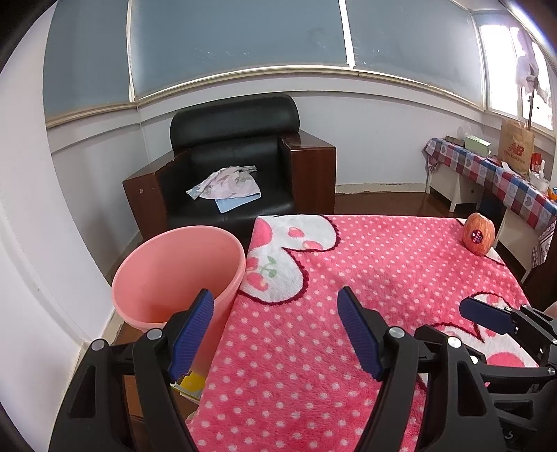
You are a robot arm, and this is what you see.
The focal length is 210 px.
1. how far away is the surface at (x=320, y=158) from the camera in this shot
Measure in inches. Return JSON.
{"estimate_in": 30.2}
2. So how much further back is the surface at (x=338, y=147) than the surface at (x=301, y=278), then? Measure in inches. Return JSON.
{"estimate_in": 45.7}
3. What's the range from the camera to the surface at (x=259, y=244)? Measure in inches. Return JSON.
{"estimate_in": 14.4}
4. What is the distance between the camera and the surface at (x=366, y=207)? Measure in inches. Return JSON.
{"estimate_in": 58.5}
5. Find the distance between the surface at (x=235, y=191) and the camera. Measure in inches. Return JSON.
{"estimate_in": 35.5}
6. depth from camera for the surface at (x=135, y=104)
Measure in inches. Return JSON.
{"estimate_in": 42.7}
